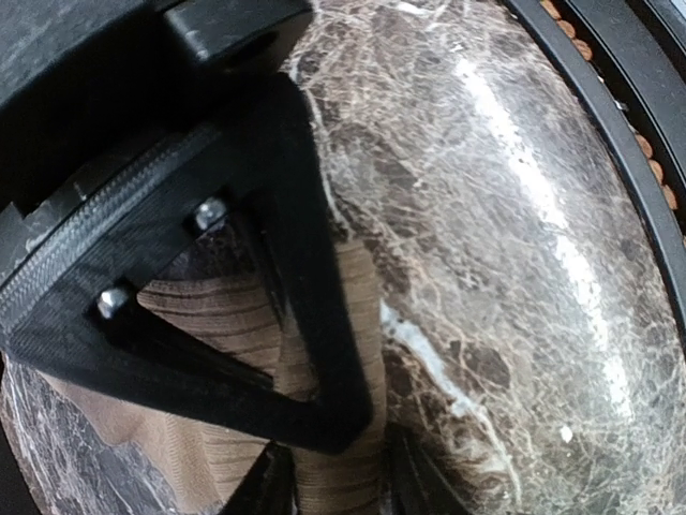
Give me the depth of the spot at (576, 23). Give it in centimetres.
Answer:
8.0 centimetres
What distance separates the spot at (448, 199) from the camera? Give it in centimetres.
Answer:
9.2 centimetres
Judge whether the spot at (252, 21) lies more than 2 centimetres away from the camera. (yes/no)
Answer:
Yes
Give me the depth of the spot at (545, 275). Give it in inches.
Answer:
3.3 inches
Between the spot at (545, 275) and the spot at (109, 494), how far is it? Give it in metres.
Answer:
0.219 metres
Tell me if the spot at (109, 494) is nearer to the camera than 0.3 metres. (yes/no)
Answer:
Yes
